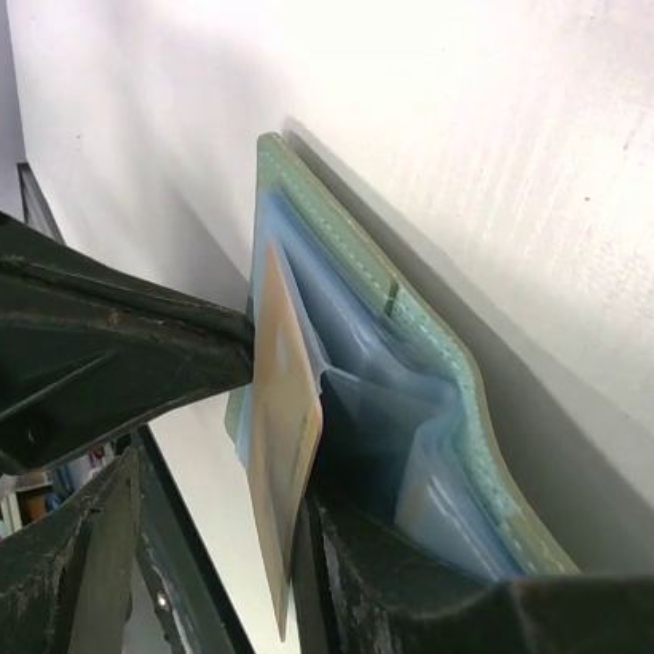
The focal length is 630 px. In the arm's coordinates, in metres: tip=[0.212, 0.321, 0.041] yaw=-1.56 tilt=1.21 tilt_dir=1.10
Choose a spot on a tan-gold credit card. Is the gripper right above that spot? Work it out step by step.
Tan-gold credit card: at (287, 407)
Spot straight below the gripper: (263, 457)
Offset right in the picture ≈ 0.015 m
Offset up in the picture ≈ 0.020 m
Picture right, in the arm's axes = (cos(yaw), sin(yaw)) = (cos(-1.56), sin(-1.56)) = (0.011, -1.000)
Picture up, in the arm's axes = (-sin(yaw), cos(yaw)) = (1.000, 0.011)
Move = offset right * picture right + offset up * picture up = 0.015 * (0.011, -1.000) + 0.020 * (1.000, 0.011) = (0.020, -0.015) m
Target = tip + move = (0.212, 0.321) + (0.020, -0.015) = (0.232, 0.306) m
Distance to move = sqrt(0.020^2 + (-0.015)^2) = 0.025 m
Lined up (within 0.02 m)? 0.025 >= 0.02, so no
